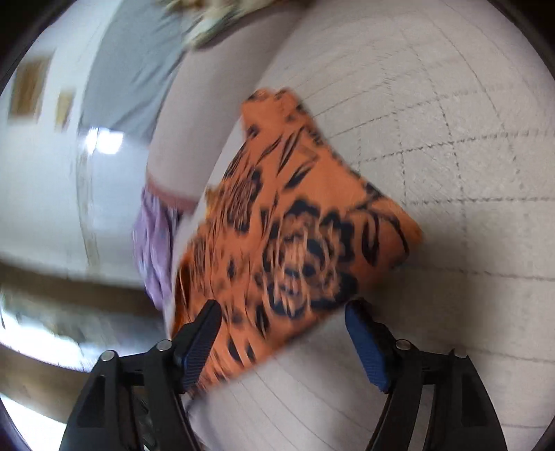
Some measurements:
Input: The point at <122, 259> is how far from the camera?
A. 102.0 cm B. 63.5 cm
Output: A
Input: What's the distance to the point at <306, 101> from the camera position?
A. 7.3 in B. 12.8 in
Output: A
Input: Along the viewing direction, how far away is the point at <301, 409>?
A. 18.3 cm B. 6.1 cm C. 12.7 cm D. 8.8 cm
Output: C
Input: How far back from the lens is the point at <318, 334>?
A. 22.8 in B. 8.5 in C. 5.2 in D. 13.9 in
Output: C
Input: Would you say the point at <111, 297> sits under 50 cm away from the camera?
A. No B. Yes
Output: A
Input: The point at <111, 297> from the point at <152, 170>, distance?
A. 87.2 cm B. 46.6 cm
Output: A
